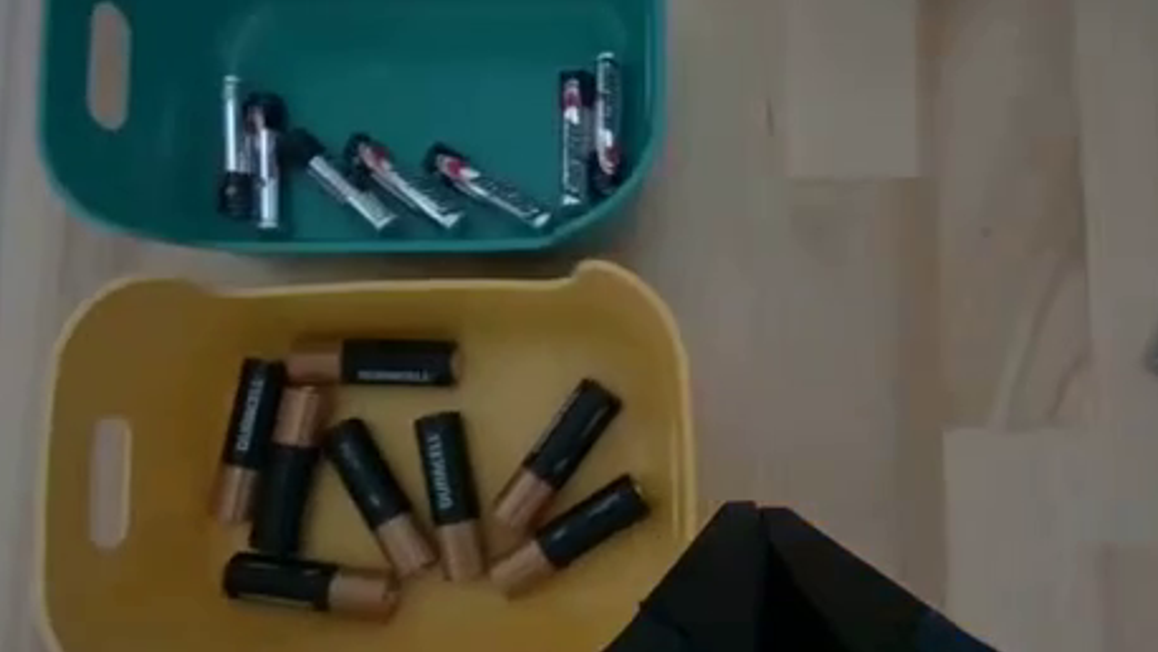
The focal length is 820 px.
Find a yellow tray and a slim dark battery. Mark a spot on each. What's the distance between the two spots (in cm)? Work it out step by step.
Yellow tray: pixel (152, 640), depth ≈ 20.6 cm
Slim dark battery: pixel (360, 362), depth ≈ 23.8 cm
Gap in the image plane ≈ 8.3 cm
Depth gap = 23.8 − 20.6 = 3.2 cm
Total distance = √(gap in the image plane² + depth gap²) = √(8.3² + 3.2²) = 8.9 cm
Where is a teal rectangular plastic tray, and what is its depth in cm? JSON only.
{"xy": [410, 34], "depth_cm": 25.8}
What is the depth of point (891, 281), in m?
0.250
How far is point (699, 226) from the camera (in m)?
0.253
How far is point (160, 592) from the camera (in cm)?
21.8
